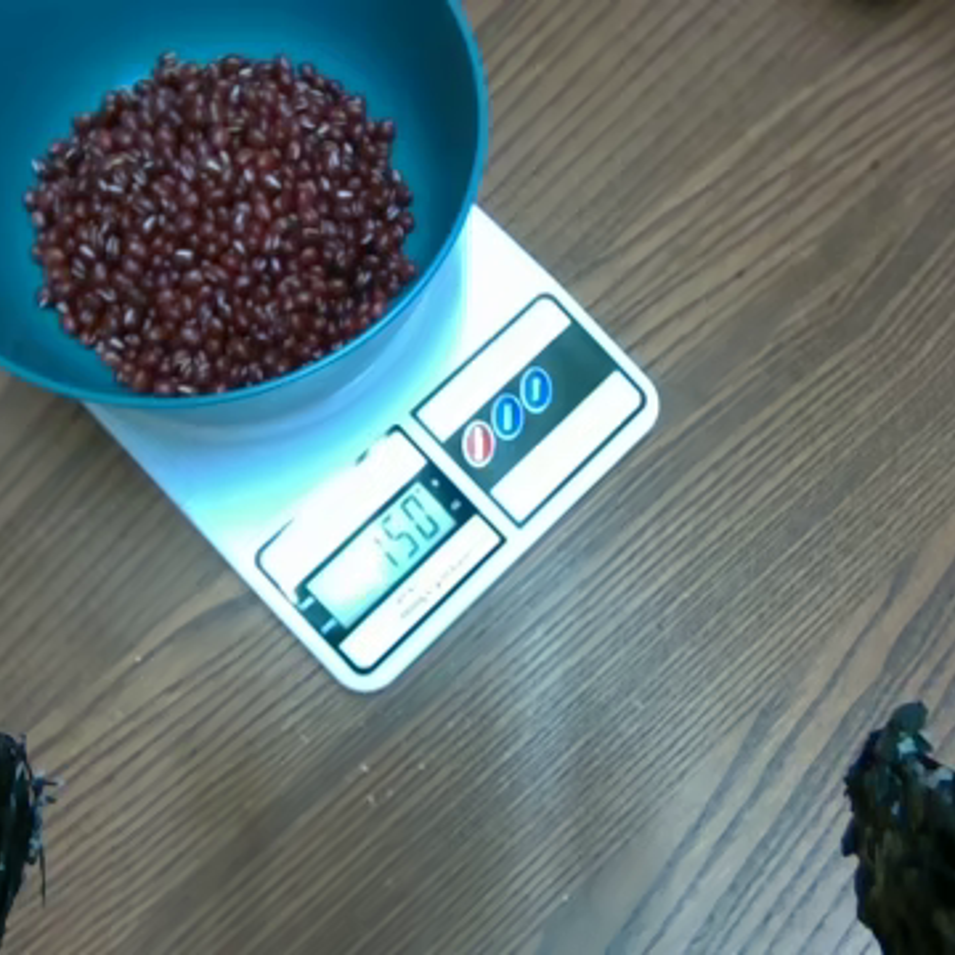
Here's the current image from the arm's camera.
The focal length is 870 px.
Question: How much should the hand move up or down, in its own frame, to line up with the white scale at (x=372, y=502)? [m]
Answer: Down: 0.065 metres

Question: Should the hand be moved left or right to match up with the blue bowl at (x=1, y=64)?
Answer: Left

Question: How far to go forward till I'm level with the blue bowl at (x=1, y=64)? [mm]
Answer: Approximately 224 millimetres

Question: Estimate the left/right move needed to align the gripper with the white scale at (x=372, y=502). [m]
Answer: Left: 0.027 metres

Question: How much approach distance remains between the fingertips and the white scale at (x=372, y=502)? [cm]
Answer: Approximately 19.2 centimetres

